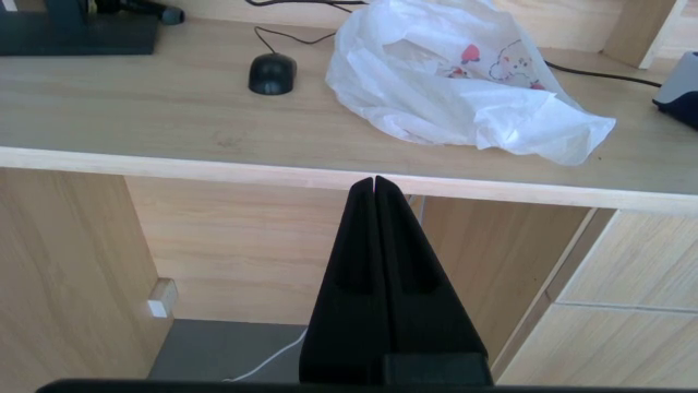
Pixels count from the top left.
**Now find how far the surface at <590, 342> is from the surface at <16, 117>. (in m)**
0.634 m

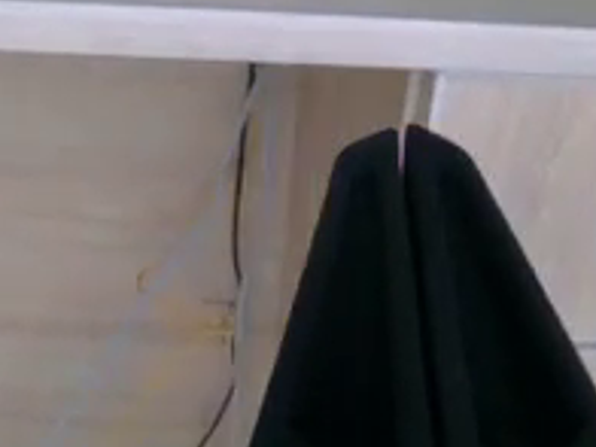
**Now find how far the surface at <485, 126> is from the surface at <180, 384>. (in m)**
0.804 m

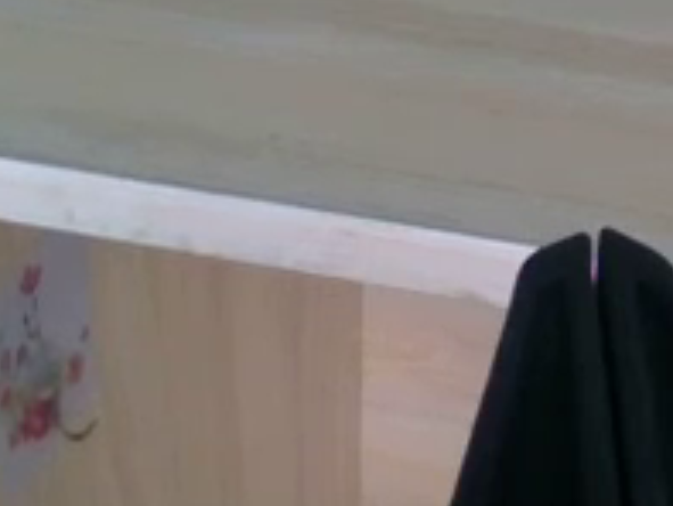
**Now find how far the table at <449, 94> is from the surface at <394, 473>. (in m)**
0.686 m

